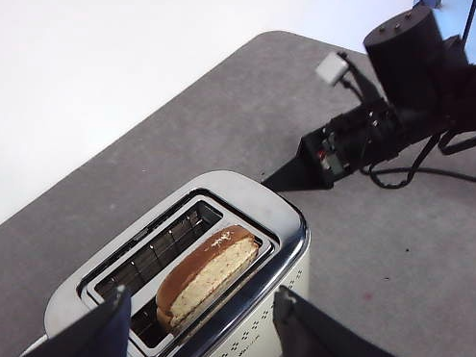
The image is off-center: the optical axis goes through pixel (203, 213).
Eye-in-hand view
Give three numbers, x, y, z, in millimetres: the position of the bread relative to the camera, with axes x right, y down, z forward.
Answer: (4, 48, 361)
